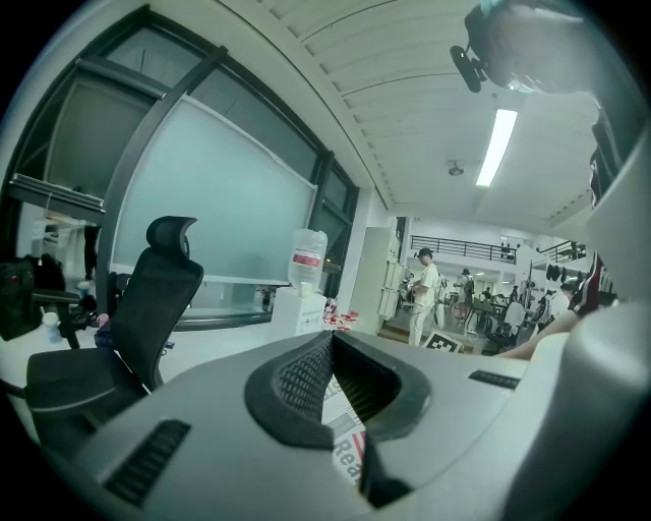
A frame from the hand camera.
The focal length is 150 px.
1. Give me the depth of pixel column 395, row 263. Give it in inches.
93.9 inches
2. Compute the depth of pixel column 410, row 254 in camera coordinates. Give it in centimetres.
662.3 centimetres
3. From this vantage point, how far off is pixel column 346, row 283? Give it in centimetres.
242.5 centimetres
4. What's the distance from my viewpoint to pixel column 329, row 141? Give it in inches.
65.8 inches
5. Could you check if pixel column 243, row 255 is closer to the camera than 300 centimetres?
yes
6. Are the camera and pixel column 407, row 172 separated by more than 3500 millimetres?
no
